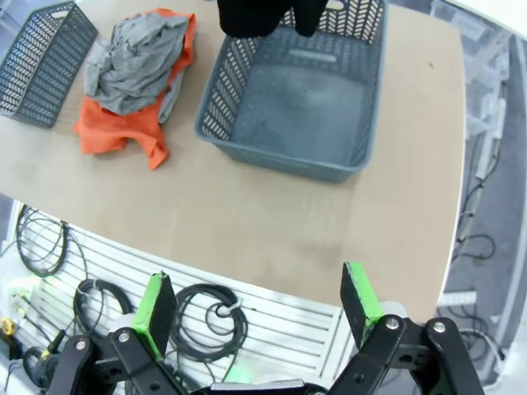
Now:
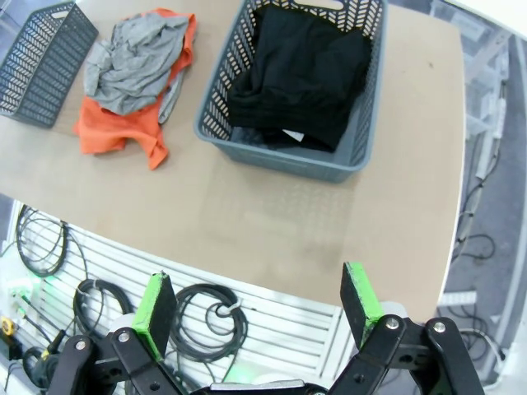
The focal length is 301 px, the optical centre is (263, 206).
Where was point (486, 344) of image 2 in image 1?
[485, 344]
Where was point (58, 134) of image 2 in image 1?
[58, 134]
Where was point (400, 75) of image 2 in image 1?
[400, 75]
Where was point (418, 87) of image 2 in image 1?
[419, 88]
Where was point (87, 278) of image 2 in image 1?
[87, 278]
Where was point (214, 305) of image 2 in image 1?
[214, 305]
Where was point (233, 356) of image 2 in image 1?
[233, 356]
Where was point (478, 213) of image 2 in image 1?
[477, 213]
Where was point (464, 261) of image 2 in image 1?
[463, 261]
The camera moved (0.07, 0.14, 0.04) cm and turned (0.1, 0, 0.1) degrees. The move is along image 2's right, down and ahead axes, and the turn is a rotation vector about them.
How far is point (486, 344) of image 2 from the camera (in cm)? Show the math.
Same point in image 1: (485, 344)
Lens distortion: too large to triangulate
Depth by eye ≈ 109.1 cm
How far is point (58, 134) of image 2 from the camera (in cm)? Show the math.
Same point in image 1: (58, 134)
Lens distortion: too large to triangulate
Depth by eye ≈ 56.0 cm
